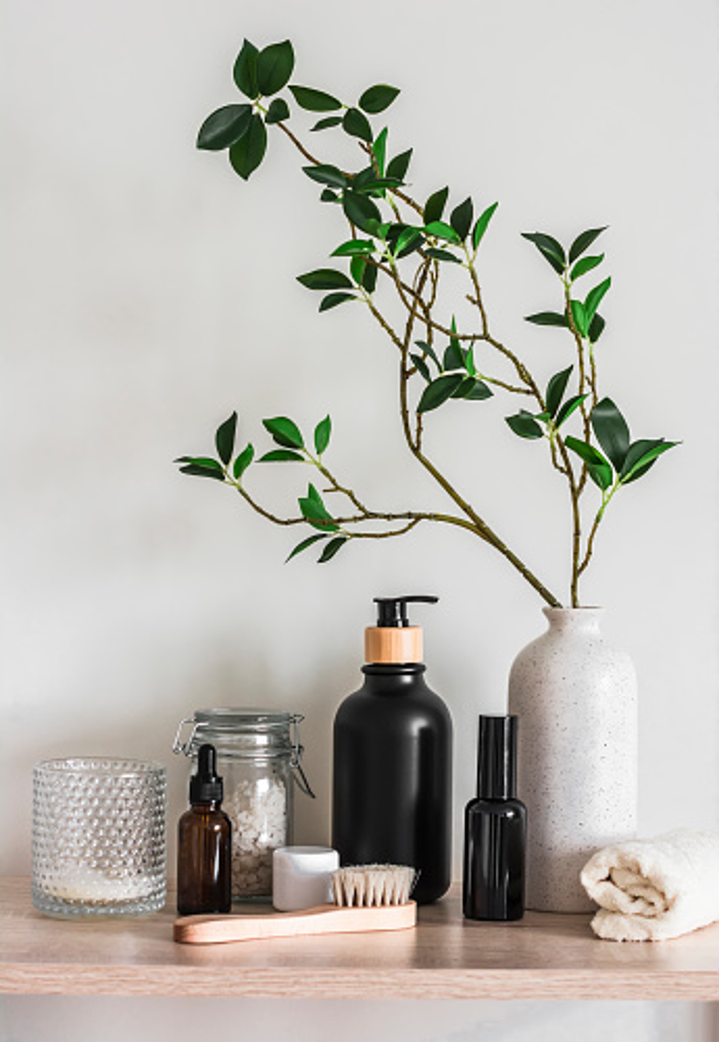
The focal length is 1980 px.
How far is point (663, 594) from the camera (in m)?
1.388
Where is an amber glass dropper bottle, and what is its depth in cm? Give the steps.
Location: (205, 845)
Edge pixels: (203, 913), (207, 745)
Size in the image = sqrt((207 - 203)^2 + (913 - 745)^2) = 168 px
Real size ≈ 10.4 cm
Depth = focal length * real size / size in the image = 1980 * 10.4 / 168 = 122.6 cm
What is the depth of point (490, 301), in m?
1.396
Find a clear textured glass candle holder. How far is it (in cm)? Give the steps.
Location: (98, 836)
Edge pixels: (96, 913), (101, 759)
Size in the image = sqrt((101 - 96)^2 + (913 - 759)^2) = 154 px
Real size ≈ 9.6 cm
Depth = focal length * real size / size in the image = 1980 * 9.6 / 154 = 123.4 cm
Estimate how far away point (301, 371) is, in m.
1.389
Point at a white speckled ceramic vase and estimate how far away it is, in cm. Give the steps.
Location: (574, 753)
Edge pixels: (567, 911), (578, 609)
Size in the image = sqrt((578 - 567)^2 + (911 - 609)^2) = 302 px
Real size ≈ 19.3 cm
Depth = focal length * real size / size in the image = 1980 * 19.3 / 302 = 126.5 cm
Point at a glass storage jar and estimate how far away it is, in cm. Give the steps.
Location: (253, 784)
Edge pixels: (242, 709), (267, 897)
Size in the image = sqrt((267 - 242)^2 + (897 - 709)^2) = 190 px
Real size ≈ 12.3 cm
Depth = focal length * real size / size in the image = 1980 * 12.3 / 190 = 128.2 cm
